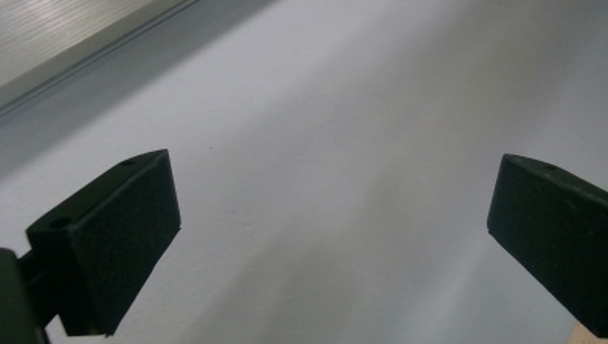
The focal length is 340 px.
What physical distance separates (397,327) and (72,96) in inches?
7.98

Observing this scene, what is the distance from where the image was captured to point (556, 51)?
0.20 m

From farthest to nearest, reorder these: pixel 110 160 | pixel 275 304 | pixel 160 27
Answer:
1. pixel 160 27
2. pixel 110 160
3. pixel 275 304

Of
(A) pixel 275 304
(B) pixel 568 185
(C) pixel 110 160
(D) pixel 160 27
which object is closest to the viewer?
(B) pixel 568 185

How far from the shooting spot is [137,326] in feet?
0.42

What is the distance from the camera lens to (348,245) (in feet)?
0.47

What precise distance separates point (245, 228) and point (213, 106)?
75 millimetres

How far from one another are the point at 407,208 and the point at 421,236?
0.046 ft

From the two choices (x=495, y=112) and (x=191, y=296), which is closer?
(x=191, y=296)

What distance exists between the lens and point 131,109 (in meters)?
0.18

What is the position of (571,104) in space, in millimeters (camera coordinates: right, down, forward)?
(148, -37, 182)

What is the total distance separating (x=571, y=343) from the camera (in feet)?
0.40

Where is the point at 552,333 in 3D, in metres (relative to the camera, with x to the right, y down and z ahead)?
(0.094, 0.061, 0.123)

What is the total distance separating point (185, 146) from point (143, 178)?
0.09 metres

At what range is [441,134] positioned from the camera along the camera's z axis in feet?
0.56

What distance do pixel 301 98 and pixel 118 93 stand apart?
0.10m

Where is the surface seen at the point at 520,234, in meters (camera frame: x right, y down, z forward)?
(0.052, 0.015, 0.079)

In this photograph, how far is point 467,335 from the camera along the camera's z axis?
0.405 ft

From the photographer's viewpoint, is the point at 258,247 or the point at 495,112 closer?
the point at 258,247

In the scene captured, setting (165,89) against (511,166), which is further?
(165,89)

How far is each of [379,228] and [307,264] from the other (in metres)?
0.04

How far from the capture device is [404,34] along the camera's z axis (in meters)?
0.21

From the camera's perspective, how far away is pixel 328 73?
0.20 meters
